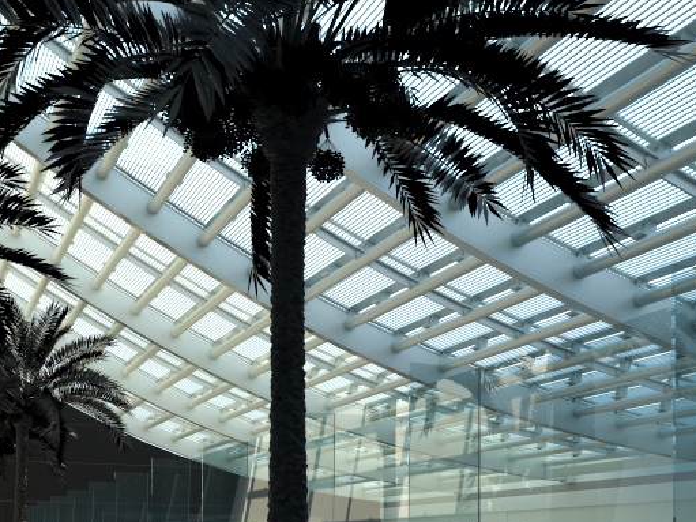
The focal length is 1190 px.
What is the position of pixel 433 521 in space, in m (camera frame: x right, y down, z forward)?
(0.56, 1.67, 7.57)

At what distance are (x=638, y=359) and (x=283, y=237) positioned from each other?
288cm

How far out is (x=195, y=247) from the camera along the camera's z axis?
20216 millimetres

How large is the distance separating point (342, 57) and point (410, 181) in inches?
79.6

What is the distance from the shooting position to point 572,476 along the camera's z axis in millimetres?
6668

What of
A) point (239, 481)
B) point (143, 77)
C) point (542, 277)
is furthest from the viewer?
point (542, 277)

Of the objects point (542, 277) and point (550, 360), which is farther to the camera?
point (542, 277)

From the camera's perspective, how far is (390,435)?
926 centimetres

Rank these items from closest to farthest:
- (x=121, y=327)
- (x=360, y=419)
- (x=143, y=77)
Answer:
(x=143, y=77), (x=360, y=419), (x=121, y=327)

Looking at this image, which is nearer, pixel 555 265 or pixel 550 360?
pixel 550 360

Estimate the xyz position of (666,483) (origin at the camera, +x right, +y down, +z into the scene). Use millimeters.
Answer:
(1598, 1095, 5835)

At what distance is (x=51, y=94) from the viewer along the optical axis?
333 inches

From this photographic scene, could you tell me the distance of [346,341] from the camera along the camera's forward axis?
818 inches

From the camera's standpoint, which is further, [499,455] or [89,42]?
[89,42]

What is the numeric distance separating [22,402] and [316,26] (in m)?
19.2

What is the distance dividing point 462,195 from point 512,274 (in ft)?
17.0

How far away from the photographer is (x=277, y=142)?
27.3 ft

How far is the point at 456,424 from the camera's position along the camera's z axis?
7782 millimetres

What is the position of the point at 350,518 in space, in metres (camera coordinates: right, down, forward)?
(0.02, 2.16, 9.90)

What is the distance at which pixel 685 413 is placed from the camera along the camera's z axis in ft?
16.6

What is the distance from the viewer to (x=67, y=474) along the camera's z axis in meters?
36.8

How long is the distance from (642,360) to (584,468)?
76 centimetres

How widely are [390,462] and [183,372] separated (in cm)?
1987
